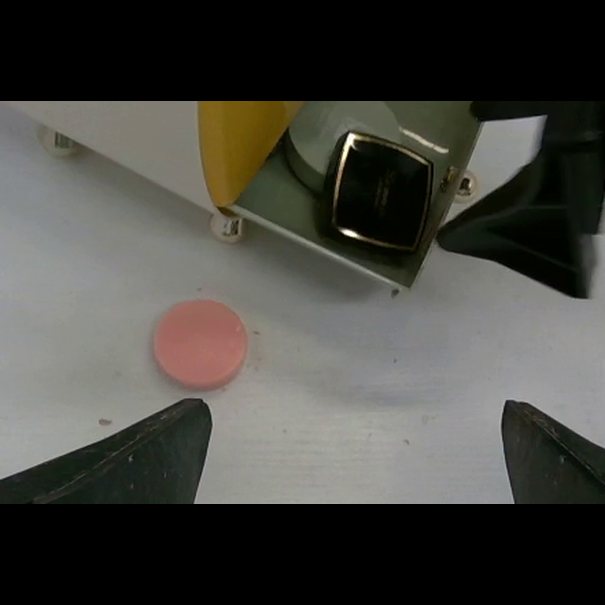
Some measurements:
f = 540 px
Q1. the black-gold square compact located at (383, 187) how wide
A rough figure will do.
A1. 6 cm

